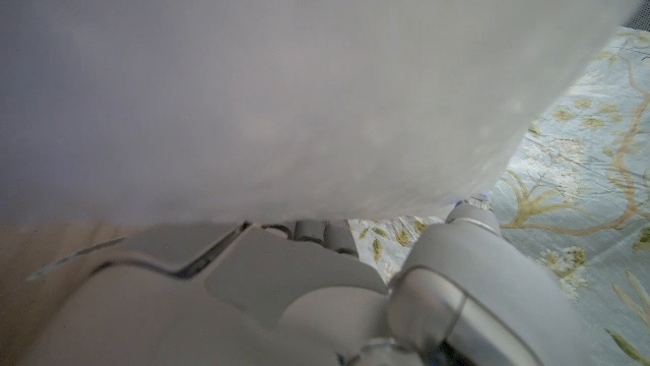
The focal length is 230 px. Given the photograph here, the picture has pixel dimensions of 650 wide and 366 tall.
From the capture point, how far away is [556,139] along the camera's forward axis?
0.468 meters

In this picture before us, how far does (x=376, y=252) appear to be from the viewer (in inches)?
20.03

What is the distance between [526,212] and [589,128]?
0.745 feet

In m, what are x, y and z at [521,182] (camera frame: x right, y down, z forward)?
(0.378, -0.016, 0.444)

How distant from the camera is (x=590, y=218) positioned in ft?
1.242

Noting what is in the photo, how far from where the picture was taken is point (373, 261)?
503 mm

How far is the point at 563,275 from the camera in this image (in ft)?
1.205

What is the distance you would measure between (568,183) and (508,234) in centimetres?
13.8

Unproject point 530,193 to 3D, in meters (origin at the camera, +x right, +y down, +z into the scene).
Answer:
(0.382, 0.004, 0.428)

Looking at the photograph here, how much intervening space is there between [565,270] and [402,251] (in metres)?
0.255

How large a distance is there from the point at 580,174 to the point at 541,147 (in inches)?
3.10

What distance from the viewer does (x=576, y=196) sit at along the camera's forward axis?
1.308 ft

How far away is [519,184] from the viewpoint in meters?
0.443

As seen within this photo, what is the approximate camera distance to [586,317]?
0.336 meters

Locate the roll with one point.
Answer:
(305, 103)
